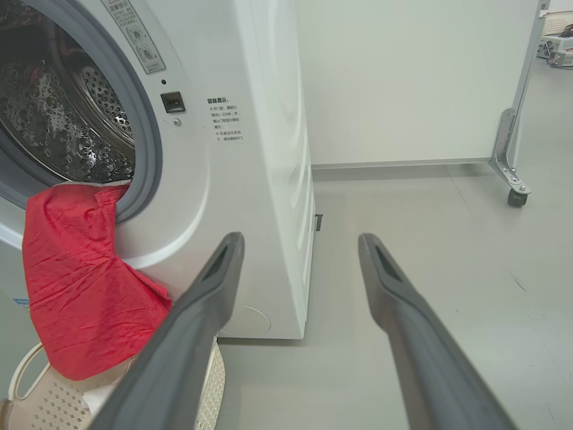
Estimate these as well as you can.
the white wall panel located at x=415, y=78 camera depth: 81 centimetres.
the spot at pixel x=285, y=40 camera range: 46 centimetres.
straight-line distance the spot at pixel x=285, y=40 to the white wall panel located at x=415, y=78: 50 centimetres.
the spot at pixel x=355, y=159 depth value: 95 centimetres.
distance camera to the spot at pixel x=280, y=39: 42 centimetres.
